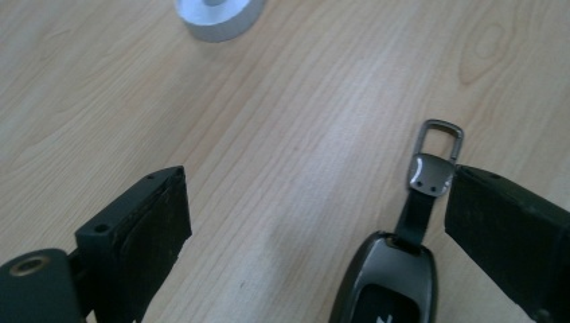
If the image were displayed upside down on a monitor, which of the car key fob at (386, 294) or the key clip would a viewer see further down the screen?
the key clip
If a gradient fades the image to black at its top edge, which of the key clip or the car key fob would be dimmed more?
the key clip
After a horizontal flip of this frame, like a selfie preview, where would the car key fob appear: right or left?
left
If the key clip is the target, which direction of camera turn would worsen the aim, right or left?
left
